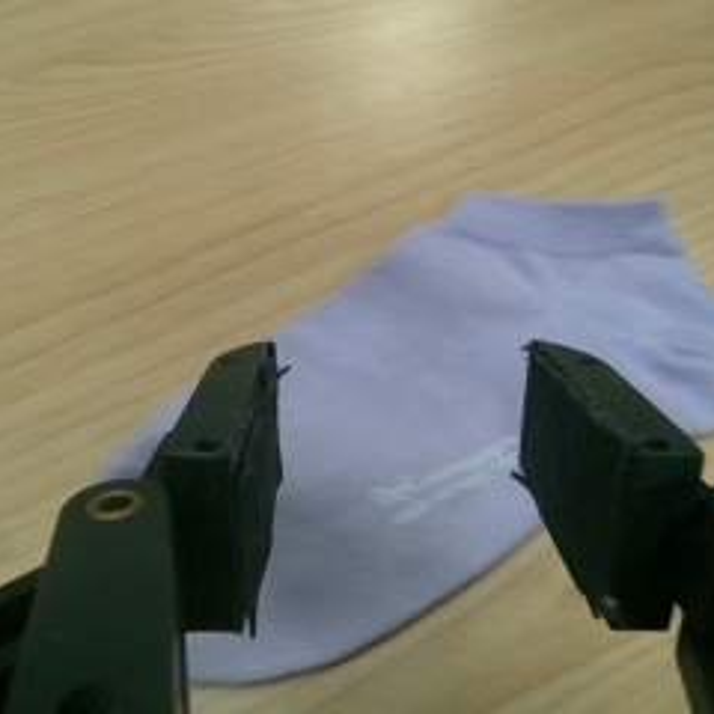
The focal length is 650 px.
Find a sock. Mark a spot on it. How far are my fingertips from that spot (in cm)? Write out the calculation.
Where the fingertips would meet: at (391, 400), depth ~ 11.4 cm
Sock: at (403, 513), depth ~ 15.2 cm
Ahead = object depth - fingertip depth = 15.2 - 11.4 = 3.8 cm
Right of the fingertips ~ 0.6 cm
Down from the fingertips ~ 2.9 cm
Total distance = sqrt(ahead**2 + right**2 + down**2) = sqrt(3.8**2 + 0.6**2 + 2.9**2) = 4.8 cm
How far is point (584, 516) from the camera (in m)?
0.08
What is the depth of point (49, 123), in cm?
22.0
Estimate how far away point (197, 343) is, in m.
0.18
